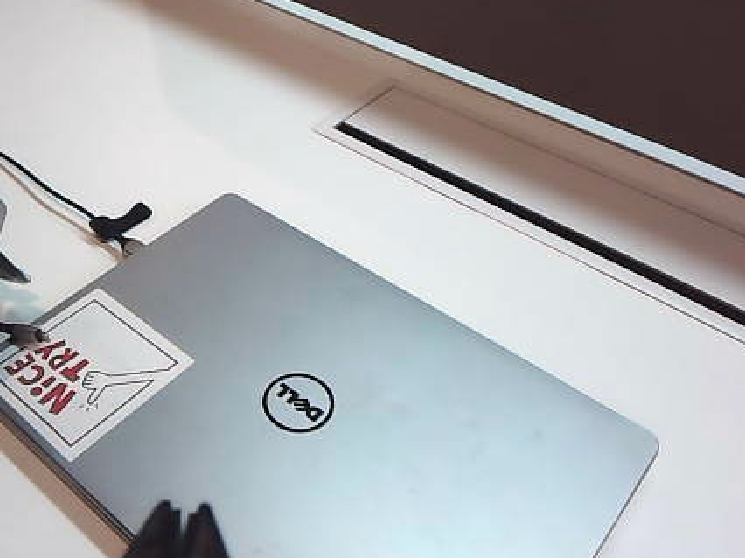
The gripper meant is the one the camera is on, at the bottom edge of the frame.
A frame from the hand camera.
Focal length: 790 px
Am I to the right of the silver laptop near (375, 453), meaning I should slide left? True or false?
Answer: False
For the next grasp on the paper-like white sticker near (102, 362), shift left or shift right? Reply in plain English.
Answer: Relative to my fingers, the paper-like white sticker near (102, 362) is on my left.
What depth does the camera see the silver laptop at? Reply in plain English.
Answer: The range from the camera to the silver laptop is 424mm.
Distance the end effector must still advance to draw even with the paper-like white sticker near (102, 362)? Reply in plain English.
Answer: Looking down the gripper's axis, the fingertips are behind the paper-like white sticker near (102, 362) by 293mm.
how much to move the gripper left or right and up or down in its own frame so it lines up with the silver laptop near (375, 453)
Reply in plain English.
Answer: To center the silver laptop near (375, 453) on the tool axis, the gripper moves 64mm right and 242mm down.
